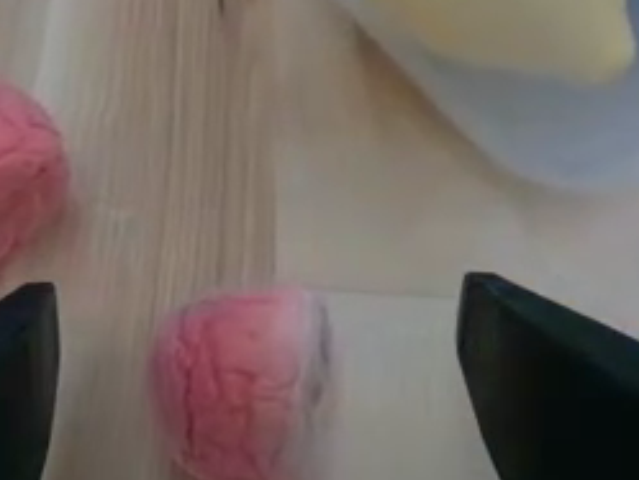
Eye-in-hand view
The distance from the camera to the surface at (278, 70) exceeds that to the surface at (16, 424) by 7.2 cm.
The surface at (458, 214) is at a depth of 15.1 cm.
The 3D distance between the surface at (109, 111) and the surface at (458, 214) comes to 6.4 cm.
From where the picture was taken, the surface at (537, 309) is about 10.0 cm away.
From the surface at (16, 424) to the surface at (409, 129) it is 9.5 cm.
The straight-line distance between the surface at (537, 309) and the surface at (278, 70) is 7.6 cm.
